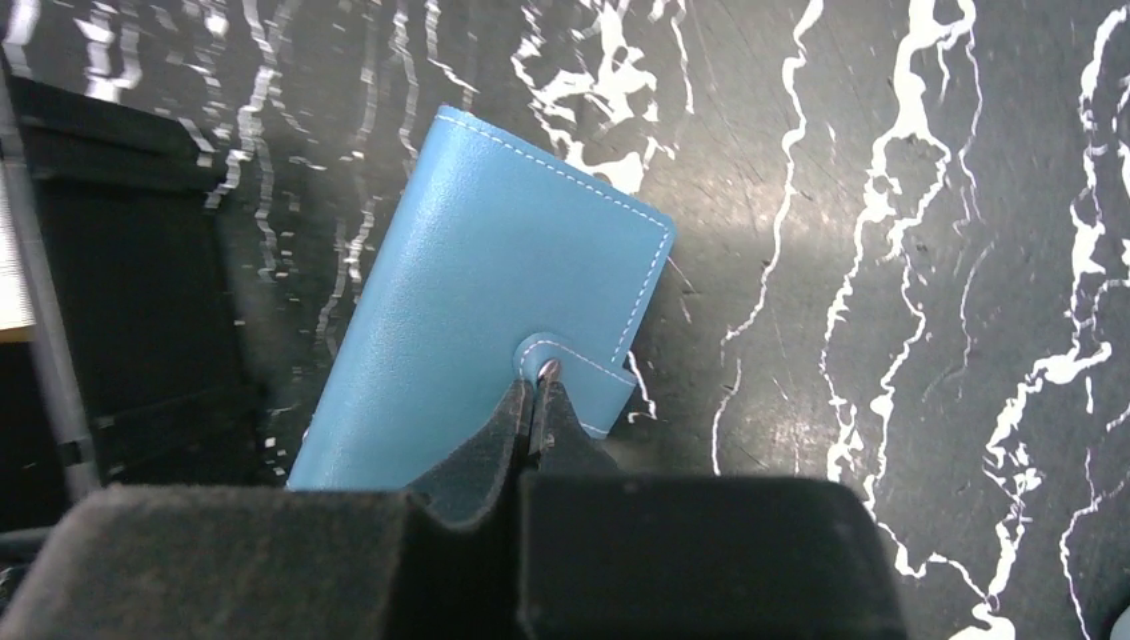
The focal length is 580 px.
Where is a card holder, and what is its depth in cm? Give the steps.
Pixel: (493, 307)
Edge pixels: (363, 294), (627, 400)
Apparent span = √((627 − 363)² + (400 − 294)²) = 284 px
Actual span ≈ 7.7 cm
Distance from the camera = focal length × actual span ÷ apparent span = 580 × 7.7 ÷ 284 = 15.7 cm
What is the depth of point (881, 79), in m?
0.19
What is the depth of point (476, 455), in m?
0.09
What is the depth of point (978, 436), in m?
0.20
